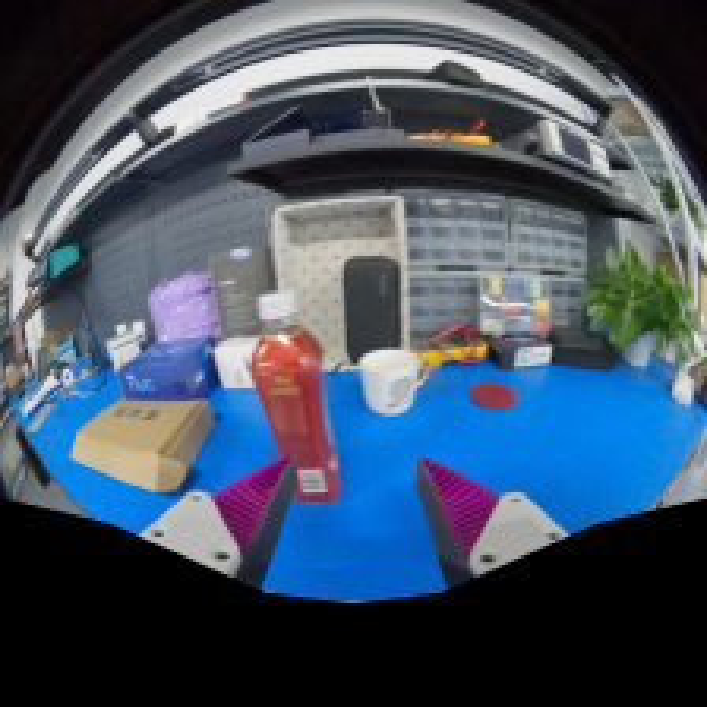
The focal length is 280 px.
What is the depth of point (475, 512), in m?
0.084
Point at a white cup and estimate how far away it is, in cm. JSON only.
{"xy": [389, 377], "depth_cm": 37.8}
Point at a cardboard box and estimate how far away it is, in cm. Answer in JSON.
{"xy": [149, 446], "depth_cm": 25.2}
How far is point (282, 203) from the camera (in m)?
0.728
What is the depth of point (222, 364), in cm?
50.2
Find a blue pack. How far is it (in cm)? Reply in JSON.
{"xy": [181, 370], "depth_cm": 41.9}
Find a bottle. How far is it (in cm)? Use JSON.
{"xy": [285, 358], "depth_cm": 19.6}
